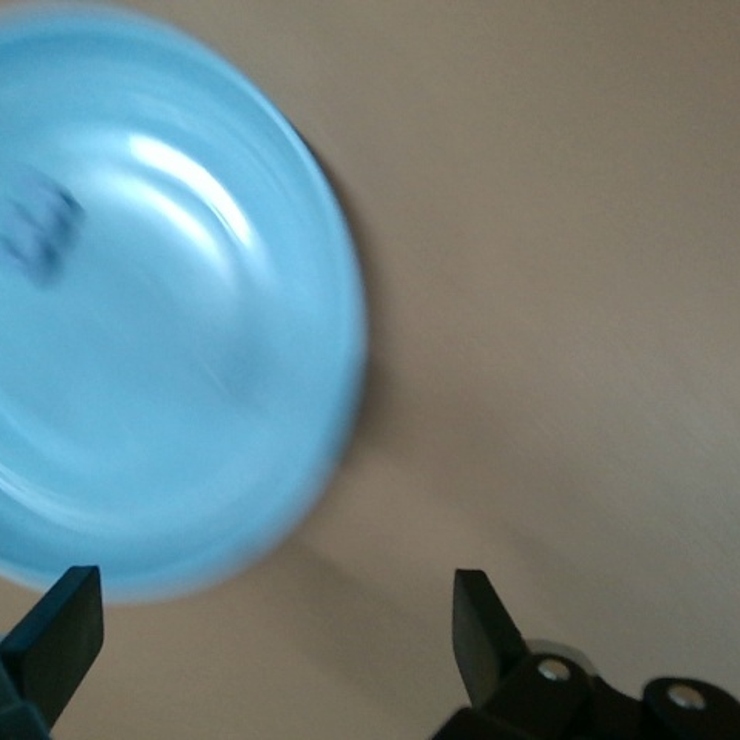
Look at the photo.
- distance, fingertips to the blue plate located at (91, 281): 5 inches
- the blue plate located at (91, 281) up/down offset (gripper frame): up: 4 inches
